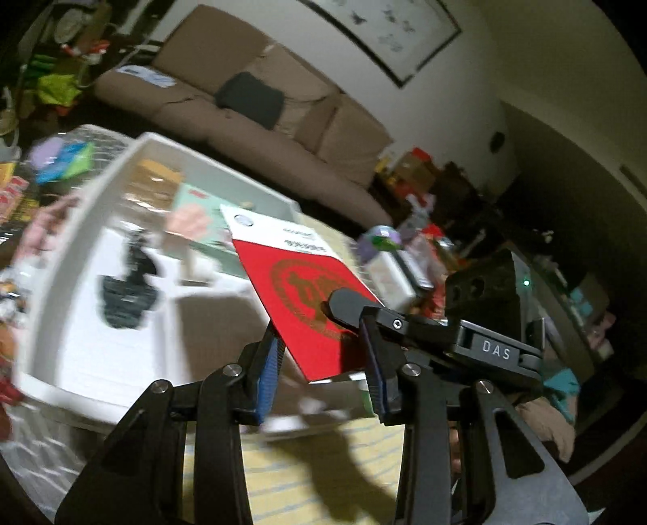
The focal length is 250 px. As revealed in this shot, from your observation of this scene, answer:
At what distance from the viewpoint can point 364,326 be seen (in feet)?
0.34

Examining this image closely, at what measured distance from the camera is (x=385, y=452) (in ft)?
1.00

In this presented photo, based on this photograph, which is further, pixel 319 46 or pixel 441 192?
pixel 441 192

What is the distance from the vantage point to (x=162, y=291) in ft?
0.87

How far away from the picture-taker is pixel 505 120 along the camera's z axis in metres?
2.12

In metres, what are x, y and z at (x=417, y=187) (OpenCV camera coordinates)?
(0.946, -0.724, 2.276)

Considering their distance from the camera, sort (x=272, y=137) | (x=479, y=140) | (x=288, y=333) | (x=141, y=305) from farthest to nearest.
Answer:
1. (x=479, y=140)
2. (x=272, y=137)
3. (x=141, y=305)
4. (x=288, y=333)

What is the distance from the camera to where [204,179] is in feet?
1.24

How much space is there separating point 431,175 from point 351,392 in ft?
8.09

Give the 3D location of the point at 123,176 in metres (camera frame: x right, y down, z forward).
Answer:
(-0.262, -0.112, 0.239)

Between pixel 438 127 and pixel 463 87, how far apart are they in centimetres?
56.3

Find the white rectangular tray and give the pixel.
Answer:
(60,258)

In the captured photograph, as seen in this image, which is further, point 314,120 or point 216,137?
point 314,120

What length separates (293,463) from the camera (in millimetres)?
218

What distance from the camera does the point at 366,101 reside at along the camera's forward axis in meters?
1.71

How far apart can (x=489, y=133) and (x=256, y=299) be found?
10.734 ft

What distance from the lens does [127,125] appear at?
660 millimetres

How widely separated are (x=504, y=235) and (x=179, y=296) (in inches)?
135.07

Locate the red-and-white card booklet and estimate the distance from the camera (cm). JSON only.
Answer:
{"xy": [307, 294], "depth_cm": 12.9}
